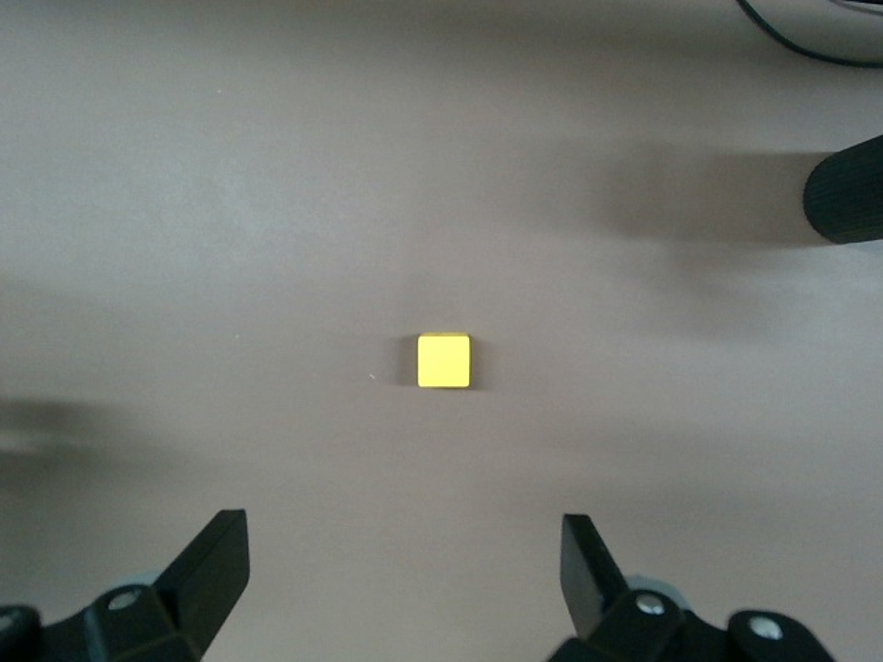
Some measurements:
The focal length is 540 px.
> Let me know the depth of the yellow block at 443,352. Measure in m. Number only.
0.518
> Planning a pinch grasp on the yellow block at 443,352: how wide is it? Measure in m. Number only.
0.049
